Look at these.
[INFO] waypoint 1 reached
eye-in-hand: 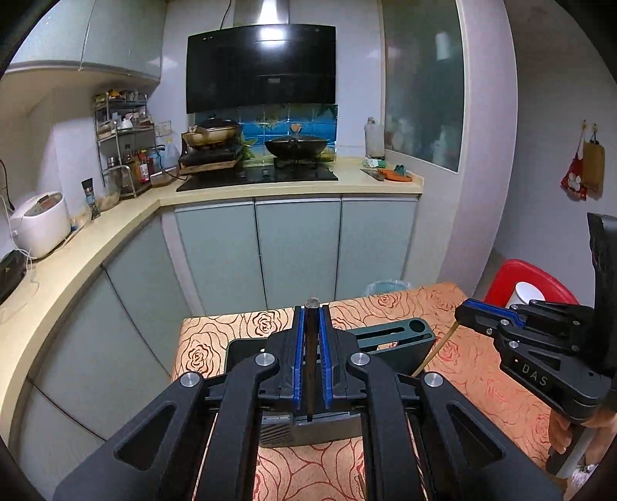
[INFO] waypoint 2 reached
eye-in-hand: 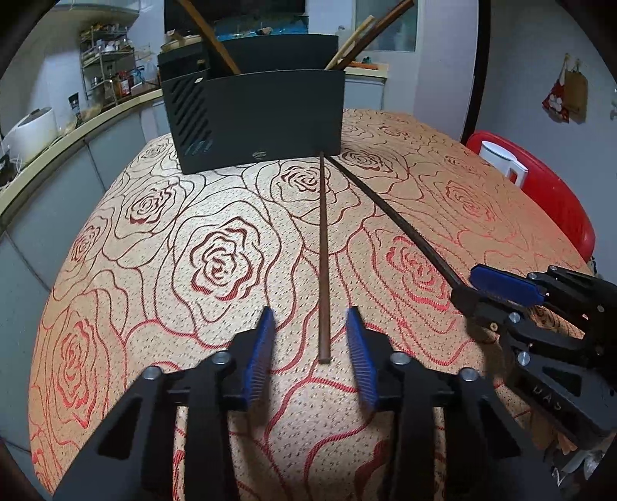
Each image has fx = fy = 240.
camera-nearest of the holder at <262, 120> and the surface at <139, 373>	the surface at <139, 373>
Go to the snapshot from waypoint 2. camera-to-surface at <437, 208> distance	21 cm
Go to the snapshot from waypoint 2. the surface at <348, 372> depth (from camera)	11 cm
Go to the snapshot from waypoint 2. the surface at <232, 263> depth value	16 cm
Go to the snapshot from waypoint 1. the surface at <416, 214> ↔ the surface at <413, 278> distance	33 cm
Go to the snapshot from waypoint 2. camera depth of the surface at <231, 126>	23 cm
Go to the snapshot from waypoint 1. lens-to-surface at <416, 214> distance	106 cm
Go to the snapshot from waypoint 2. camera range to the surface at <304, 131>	26 cm
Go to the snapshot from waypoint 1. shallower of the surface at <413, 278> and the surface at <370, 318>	the surface at <370, 318>
